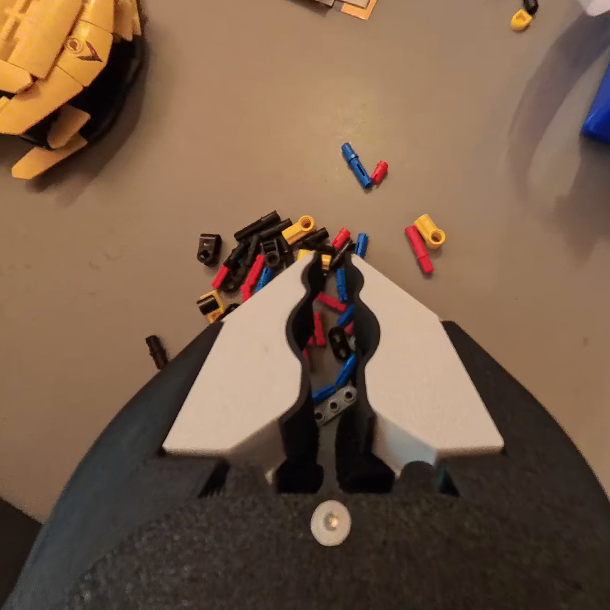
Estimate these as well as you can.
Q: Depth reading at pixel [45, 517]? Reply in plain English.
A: The estimated depth of pixel [45, 517] from the camera is 170 millimetres.
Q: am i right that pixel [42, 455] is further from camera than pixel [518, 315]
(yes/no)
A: yes
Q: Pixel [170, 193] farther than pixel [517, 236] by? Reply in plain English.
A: Relative to the camera, pixel [170, 193] is deeper than pixel [517, 236] by 29 millimetres.
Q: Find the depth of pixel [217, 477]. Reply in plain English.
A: Pixel [217, 477] lies at roughly 63 millimetres from the camera.
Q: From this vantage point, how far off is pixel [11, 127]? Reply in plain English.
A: Pixel [11, 127] sits 155 millimetres from the camera.
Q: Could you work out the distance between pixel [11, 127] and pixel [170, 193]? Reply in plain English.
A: Pixel [170, 193] lies at a distance from pixel [11, 127] of about 65 millimetres.
